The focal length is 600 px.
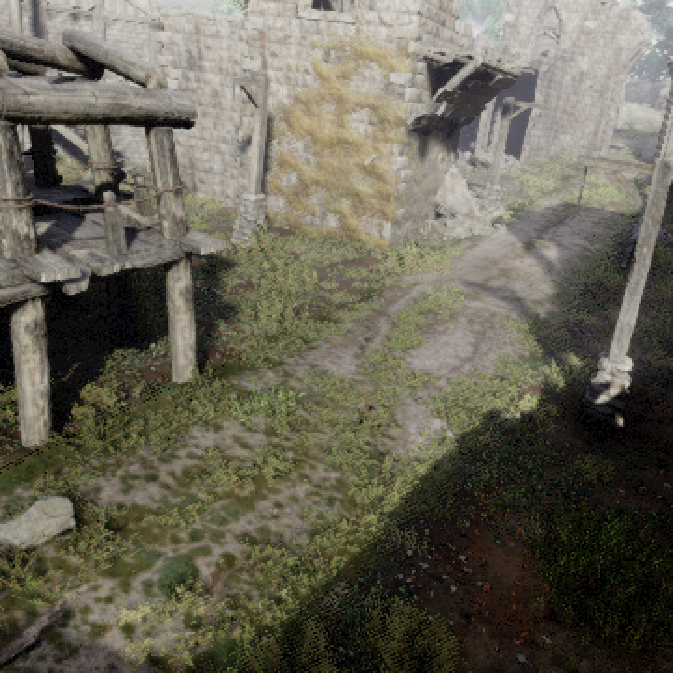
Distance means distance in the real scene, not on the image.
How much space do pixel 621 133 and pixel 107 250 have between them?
153 ft

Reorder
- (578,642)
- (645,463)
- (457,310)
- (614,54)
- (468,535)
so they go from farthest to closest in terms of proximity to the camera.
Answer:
(614,54) > (457,310) > (645,463) > (468,535) > (578,642)

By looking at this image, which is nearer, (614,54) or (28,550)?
(28,550)

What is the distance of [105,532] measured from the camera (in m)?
7.75

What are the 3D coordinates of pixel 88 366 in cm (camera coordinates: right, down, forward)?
(-453, 45, 1184)

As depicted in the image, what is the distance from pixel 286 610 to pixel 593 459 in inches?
213

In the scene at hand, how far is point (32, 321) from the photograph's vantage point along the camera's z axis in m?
8.78

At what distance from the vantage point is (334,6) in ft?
72.5

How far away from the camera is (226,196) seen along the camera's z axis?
75.7 feet

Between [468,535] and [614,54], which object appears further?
[614,54]

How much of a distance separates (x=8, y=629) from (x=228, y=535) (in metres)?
2.24

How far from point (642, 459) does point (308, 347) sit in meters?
6.53

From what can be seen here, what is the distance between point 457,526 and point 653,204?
5931 millimetres

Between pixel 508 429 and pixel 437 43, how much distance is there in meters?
13.3

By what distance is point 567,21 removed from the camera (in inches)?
1349

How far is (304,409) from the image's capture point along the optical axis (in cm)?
1044

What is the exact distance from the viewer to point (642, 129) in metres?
49.2

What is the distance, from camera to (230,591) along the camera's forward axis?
23.0 ft

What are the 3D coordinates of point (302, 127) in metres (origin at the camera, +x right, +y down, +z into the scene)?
(-1.06, -6.92, 19.06)

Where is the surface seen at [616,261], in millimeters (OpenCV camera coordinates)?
(9563, -2571, 19266)

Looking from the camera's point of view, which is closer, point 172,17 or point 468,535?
point 468,535

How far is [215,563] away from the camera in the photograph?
24.1 feet

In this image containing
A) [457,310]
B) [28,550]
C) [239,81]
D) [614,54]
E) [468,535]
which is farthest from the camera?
[614,54]
